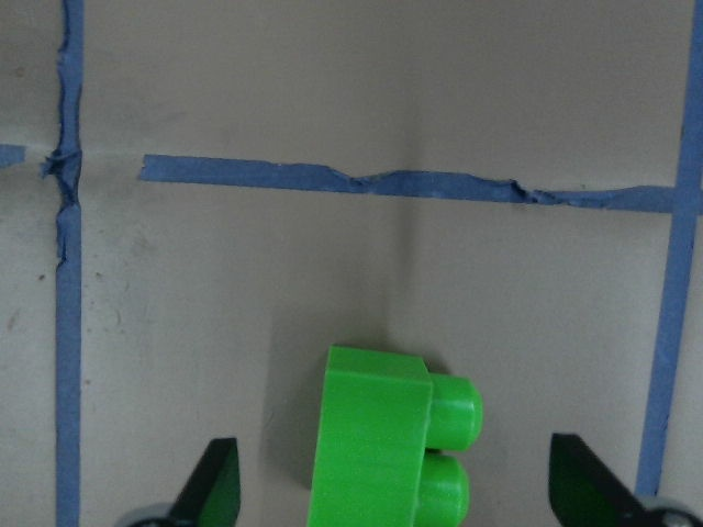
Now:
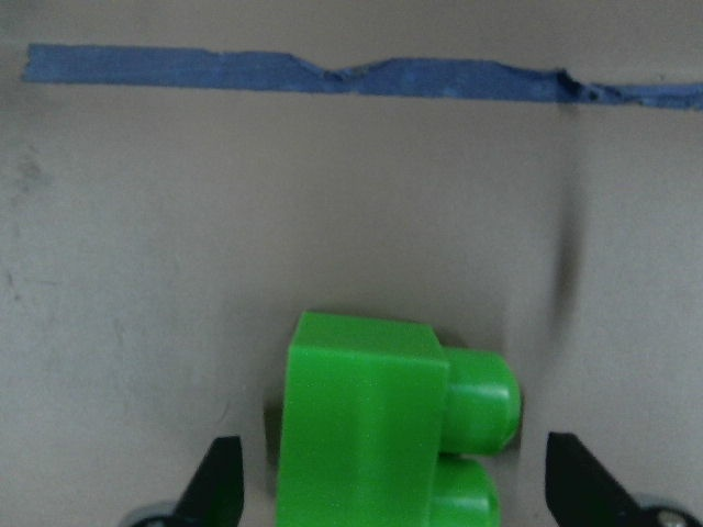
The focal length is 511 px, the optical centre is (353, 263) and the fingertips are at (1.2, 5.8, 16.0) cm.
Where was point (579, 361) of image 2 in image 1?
[528, 385]
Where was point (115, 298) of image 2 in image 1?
[195, 333]
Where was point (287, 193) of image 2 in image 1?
[321, 261]
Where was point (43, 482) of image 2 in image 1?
[129, 471]
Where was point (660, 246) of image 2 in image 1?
[585, 303]
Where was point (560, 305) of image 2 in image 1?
[514, 344]
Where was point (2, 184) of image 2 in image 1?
[120, 251]
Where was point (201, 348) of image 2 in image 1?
[255, 371]
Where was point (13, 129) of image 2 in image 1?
[130, 212]
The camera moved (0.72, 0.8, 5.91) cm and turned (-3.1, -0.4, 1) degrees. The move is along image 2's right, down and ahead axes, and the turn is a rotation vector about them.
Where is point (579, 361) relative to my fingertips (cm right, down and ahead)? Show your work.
In image 1: (528, 385)
Lens distortion: small
Without the rotation = (528, 385) rotated by (3.1, 0.4, -1) degrees = (532, 353)
Disparity in x = 532 - 579 = -47 px
Pixels from centre = 532 - 353 = 179 px
Depth = (focal length · move right - pixels from centre · move ahead) / disparity = (511 · 0.72 - 179 · 5.91) / (-47) = (367.92 - 1057.89) / (-47) = -689.97 / (-47) = 14.7 cm
Right of the camera = (x - centre x) · depth / focal length = (579 - 353) · 14.7 / 511 = 6.5 cm
Down from the camera = (y - centre y) · depth / focal length = (361 - 263) · 14.7 / 511 = 2.8 cm
Offset = (right, down, depth) - fingertips = (6.5, 2.8, 14.7) - (1.2, 5.8, 16.0) = (5.3, -3.0, -1.3) cm
If I closed now, would that point be between the fingertips? no
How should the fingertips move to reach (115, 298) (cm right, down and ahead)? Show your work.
In image 1: (195, 333)
Lens distortion: small
Without the rotation = (195, 333) rotated by (3.1, 0.4, -1) degrees = (201, 308)
Disparity in x = 201 - 115 = 86 px
Pixels from centre = 201 - 353 = -152 px
Depth = (focal length · move right - pixels from centre · move ahead) / disparity = (511 · 0.72 - (-152) · 5.91) / 86 = (367.92 - (-898.32)) / 86 = 1266.24 / 86 = 14.7 cm
Right of the camera = (x - centre x) · depth / focal length = (115 - 353) · 14.7 / 511 = -6.8 cm
Down from the camera = (y - centre y) · depth / focal length = (298 - 263) · 14.7 / 511 = 1.0 cm
Offset = (right, down, depth) - fingertips = (-6.8, 1.0, 14.7) - (1.2, 5.8, 16.0) = (-8.0, -4.8, -1.3) cm
If I closed now, would that point be between the fingertips? no
